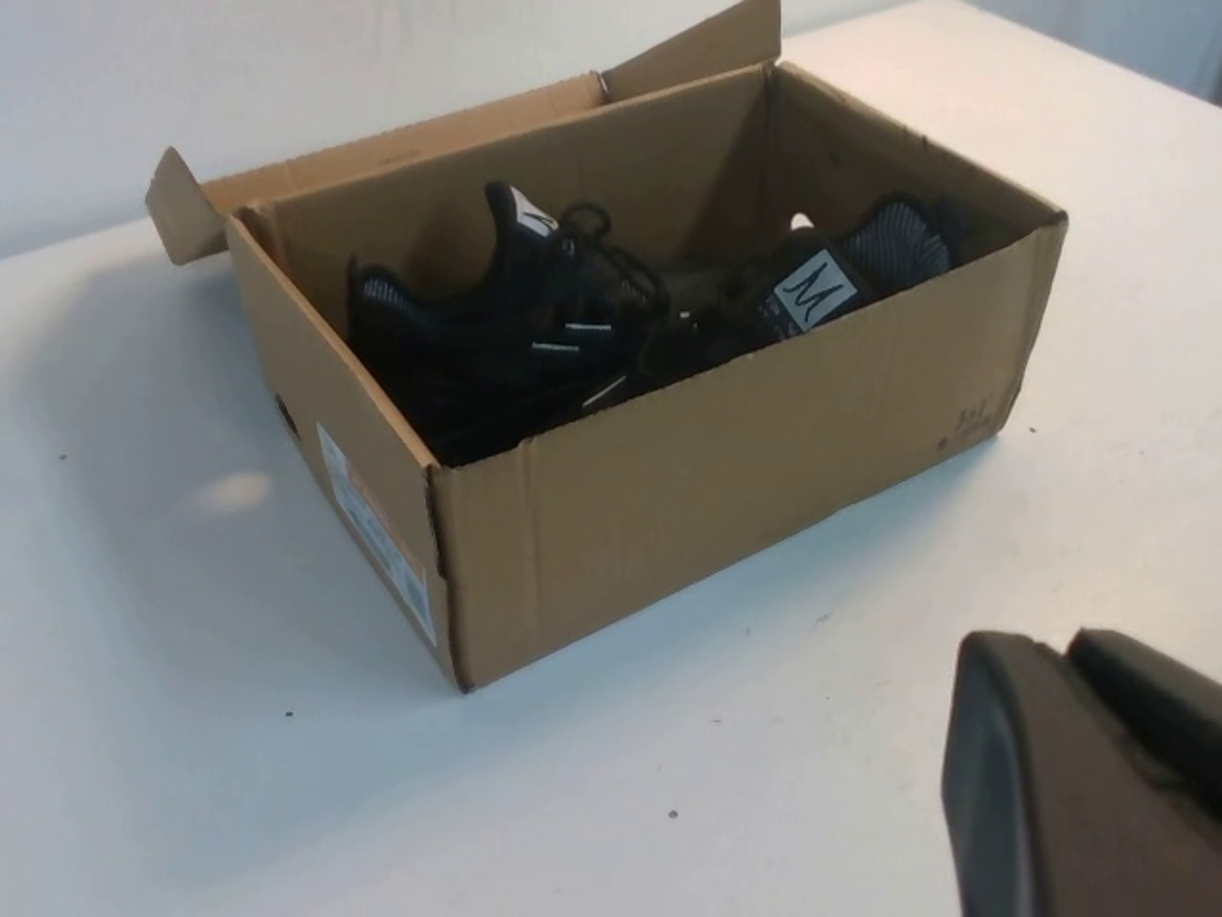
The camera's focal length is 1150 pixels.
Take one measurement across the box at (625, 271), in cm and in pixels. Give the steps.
Real span ~ 33.4 cm
Opposite edges: (292, 434), (912, 132)
Apparent span = sqrt((912 - 292)**2 + (434 - 132)**2) = 690 px
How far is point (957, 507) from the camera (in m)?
0.558
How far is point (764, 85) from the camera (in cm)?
63.3
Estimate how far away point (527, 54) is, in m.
0.859
